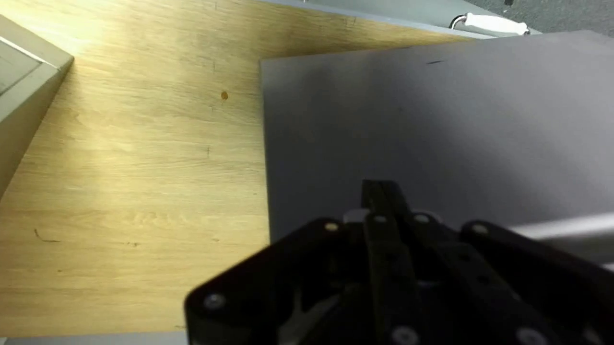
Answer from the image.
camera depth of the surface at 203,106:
42 cm.
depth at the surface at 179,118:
43 cm.
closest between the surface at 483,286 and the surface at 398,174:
The surface at 483,286.
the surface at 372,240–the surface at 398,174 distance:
9 cm.
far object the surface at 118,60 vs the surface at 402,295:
The surface at 118,60.
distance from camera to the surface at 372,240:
11 cm.
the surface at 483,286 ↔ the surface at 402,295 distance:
2 cm.
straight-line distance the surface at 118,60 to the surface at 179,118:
9 cm.
